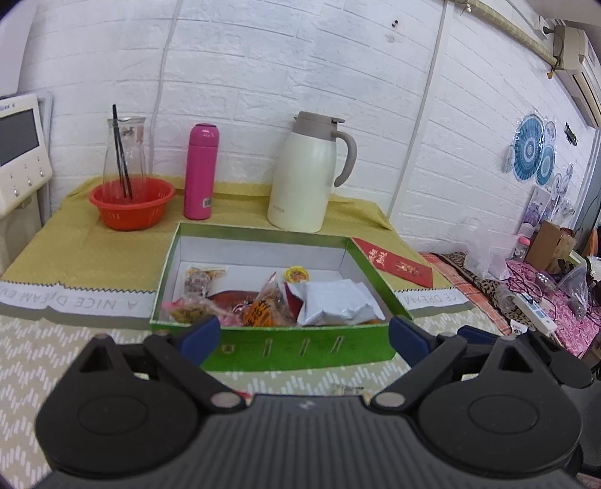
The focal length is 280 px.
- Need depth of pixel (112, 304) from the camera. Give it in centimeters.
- 28.7 cm
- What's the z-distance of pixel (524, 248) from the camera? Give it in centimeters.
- 114.7 cm
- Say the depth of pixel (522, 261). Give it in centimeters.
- 114.9 cm
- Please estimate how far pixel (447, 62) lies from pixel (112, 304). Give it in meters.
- 0.959 m
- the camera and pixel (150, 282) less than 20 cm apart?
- Nope
